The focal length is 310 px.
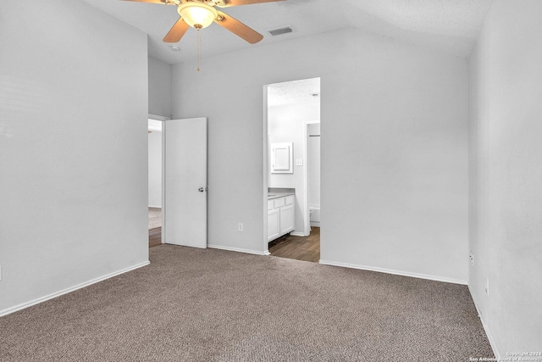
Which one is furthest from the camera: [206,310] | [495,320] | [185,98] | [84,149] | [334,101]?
[185,98]

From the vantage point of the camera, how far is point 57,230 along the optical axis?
9.27ft

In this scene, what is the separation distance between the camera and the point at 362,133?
350 centimetres

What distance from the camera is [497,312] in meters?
1.85

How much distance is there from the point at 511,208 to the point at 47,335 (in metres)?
2.96

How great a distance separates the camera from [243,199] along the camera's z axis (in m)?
4.26

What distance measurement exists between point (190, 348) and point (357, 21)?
3349 mm

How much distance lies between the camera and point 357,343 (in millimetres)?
2004

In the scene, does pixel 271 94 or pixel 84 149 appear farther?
pixel 271 94

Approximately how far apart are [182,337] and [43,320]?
1.16m

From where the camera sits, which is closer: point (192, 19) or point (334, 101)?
point (192, 19)

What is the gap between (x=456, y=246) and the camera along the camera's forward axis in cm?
311

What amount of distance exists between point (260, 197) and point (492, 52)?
2.86 metres

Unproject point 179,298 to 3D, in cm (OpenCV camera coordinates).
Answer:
(-80, 103, 273)

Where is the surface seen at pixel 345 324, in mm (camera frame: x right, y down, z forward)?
(544, 1038, 2262)

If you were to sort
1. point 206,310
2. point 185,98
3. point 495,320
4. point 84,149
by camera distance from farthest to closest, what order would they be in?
point 185,98
point 84,149
point 206,310
point 495,320

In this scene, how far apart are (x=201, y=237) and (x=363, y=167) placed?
2466mm

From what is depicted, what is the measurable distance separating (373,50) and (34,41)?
3.25 metres

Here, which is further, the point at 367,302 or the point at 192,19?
the point at 367,302

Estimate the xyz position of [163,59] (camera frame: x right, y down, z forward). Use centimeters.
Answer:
(-158, -178, 459)

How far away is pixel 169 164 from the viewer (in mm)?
4719

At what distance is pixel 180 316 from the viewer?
239 centimetres

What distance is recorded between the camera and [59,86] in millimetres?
2842
